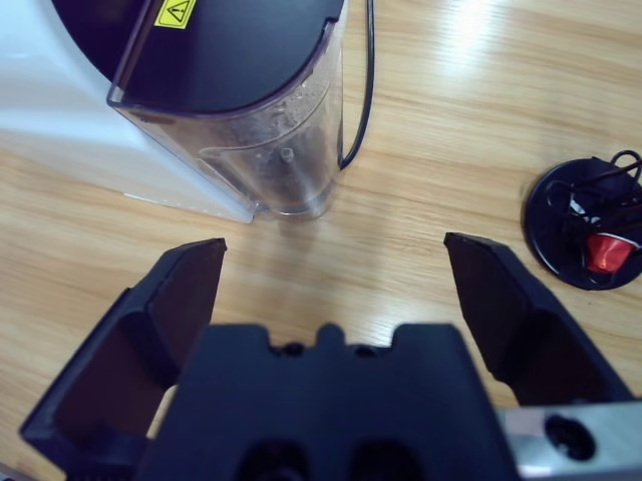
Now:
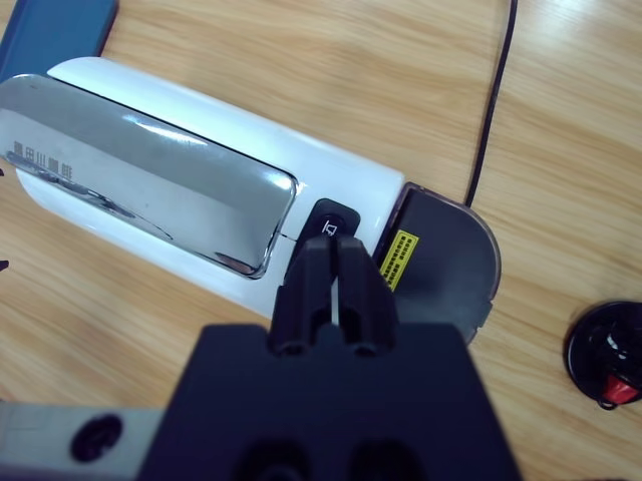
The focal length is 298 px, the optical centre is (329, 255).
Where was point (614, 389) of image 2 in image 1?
[600, 252]
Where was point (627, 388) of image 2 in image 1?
[616, 244]
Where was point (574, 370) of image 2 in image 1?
[545, 255]
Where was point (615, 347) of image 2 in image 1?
[582, 211]
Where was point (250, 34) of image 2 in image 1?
out of view
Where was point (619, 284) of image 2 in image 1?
[562, 145]
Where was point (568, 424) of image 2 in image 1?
hidden
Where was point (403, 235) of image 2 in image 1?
out of view
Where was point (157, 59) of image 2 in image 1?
hidden
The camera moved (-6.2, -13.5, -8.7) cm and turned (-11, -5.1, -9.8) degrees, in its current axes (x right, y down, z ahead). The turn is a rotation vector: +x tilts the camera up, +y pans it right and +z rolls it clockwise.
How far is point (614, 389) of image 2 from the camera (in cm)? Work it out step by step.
Same point in image 1: (600, 252)
Lens distortion: too large to triangulate
Depth ≈ 27.8 cm
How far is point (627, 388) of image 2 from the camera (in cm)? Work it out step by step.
Same point in image 1: (616, 244)
Lens distortion: too large to triangulate
Depth ≈ 27.1 cm
